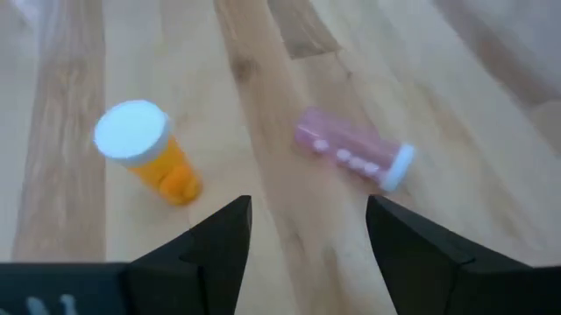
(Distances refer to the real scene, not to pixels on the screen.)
How far is it from the spot at pixel (77,245) over to the spot at pixel (222,155)? Reply in plain English. The spot at pixel (77,245) and the spot at pixel (222,155) sit about 9 centimetres from each other.
How far is it from the spot at pixel (387,159) over to the spot at pixel (74,209)? Reply in plain English. The spot at pixel (387,159) and the spot at pixel (74,209) sit about 18 centimetres from each other.
How far is it from the spot at pixel (129,234) over to the spot at pixel (138,16)? Reply in plain English. The spot at pixel (129,234) and the spot at pixel (138,16) sit about 18 centimetres from each other.
The spot at pixel (77,245) or the spot at pixel (138,16), farther from camera? Reply in plain English. As for the spot at pixel (77,245) and the spot at pixel (138,16), the farther away is the spot at pixel (138,16).
In this picture, how far from the camera is the spot at pixel (24,157)? Reply in plain English. The camera sees the spot at pixel (24,157) at a depth of 17 centimetres.
Give me the depth of the spot at pixel (74,209). Reply in plain English. The estimated depth of the spot at pixel (74,209) from the camera is 16 centimetres.
How far into the scene is the spot at pixel (129,234), counting from the camera? Reply in plain English. Seen from the camera, the spot at pixel (129,234) lies at a depth of 15 centimetres.
What's the camera depth reading for the spot at pixel (222,155)? Reply in plain English. From the lens, the spot at pixel (222,155) is about 17 centimetres away.
